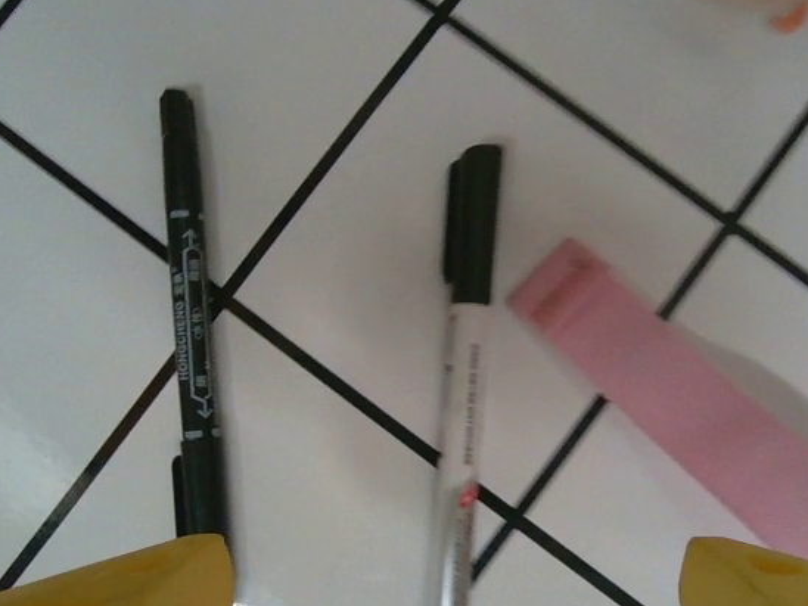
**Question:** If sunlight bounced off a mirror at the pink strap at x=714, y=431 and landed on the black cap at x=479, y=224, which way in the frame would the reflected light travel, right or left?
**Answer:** Left

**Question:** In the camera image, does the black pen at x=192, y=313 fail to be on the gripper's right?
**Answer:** Yes

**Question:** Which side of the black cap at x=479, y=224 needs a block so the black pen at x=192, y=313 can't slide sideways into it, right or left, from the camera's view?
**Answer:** Left

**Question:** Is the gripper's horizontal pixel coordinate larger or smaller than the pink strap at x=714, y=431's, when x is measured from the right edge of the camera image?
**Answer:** Larger

